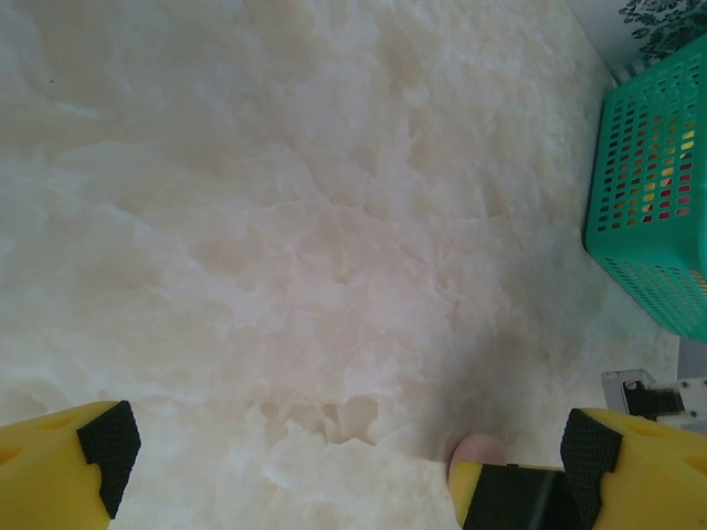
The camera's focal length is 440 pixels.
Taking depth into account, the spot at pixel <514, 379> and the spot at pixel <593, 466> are 28 cm apart.
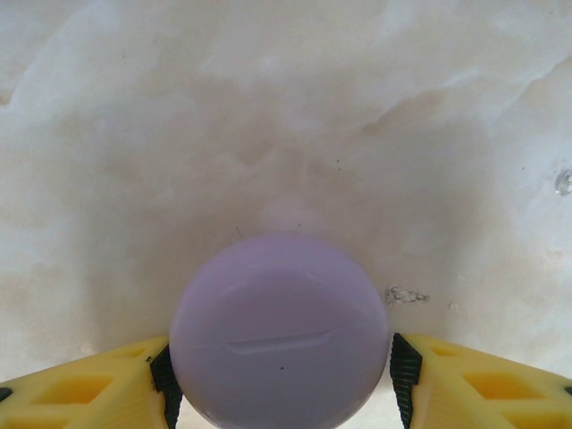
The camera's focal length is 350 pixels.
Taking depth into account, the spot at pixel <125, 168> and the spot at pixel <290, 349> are 6 cm apart.
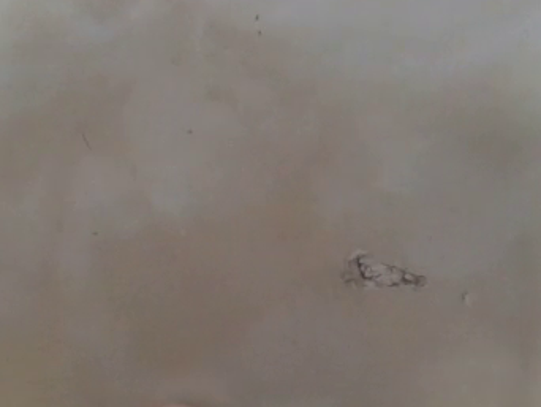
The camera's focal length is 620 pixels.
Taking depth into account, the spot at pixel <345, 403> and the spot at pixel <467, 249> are 3 cm apart.
